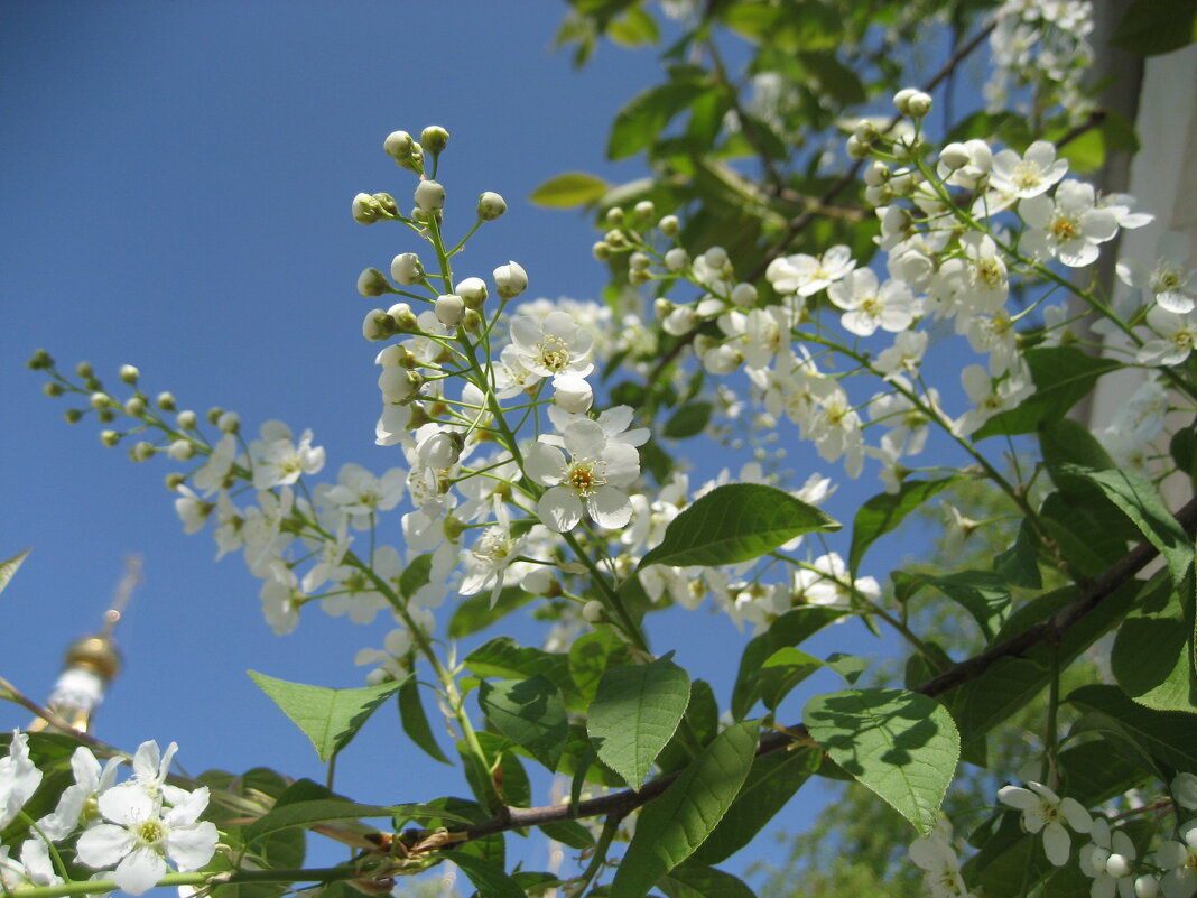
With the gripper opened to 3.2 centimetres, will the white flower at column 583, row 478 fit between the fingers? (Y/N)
Y
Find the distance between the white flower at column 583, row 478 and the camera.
19.3 centimetres
